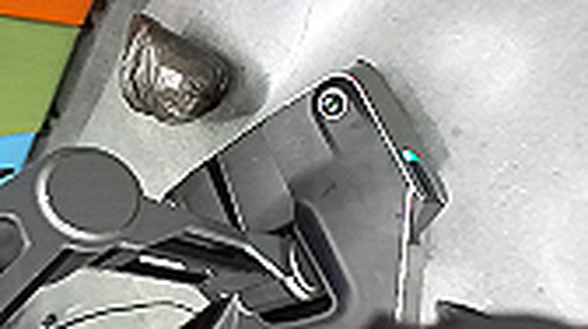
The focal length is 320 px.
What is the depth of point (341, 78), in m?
0.569
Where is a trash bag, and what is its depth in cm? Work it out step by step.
Pixel: (173, 75)
Edge pixels: (125, 54), (214, 103)
Size in pixels = √((214 - 125)² + (103 - 54)²) = 102 px
Actual size ≈ 28.1 cm
Depth = focal length · actual size / size in pixels = 320 · 28.1 / 102 = 88.2 cm
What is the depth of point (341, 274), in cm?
60.1
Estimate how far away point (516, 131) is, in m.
0.694
